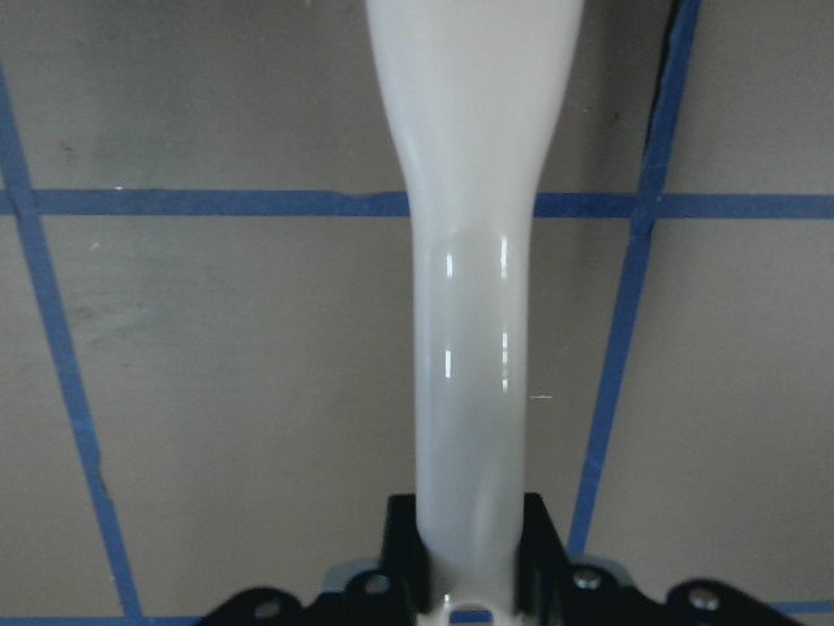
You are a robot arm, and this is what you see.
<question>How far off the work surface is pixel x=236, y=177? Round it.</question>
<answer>Relative to the work surface, the height of pixel x=236, y=177 is 0cm.</answer>
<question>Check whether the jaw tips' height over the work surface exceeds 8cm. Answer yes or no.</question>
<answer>yes</answer>
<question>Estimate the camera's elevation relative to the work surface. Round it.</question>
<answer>The lens's height over the work surface is 23cm.</answer>
